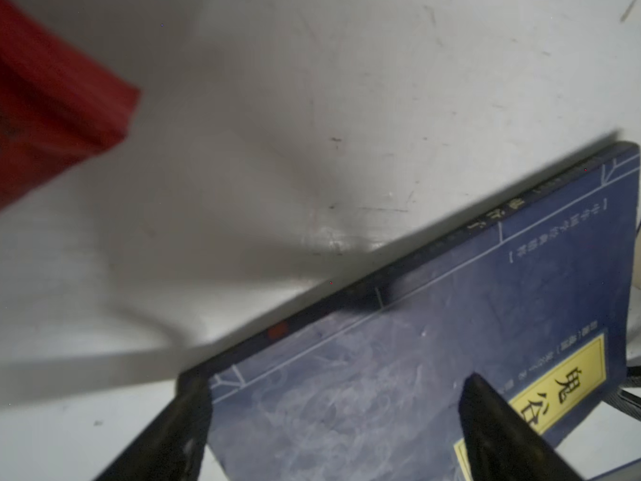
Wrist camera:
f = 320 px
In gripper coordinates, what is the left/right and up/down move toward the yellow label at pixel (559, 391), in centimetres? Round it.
11 centimetres to the right and 5 centimetres down
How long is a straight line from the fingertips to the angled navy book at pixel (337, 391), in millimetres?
13 millimetres
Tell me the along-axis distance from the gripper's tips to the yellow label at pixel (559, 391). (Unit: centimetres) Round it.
4 centimetres
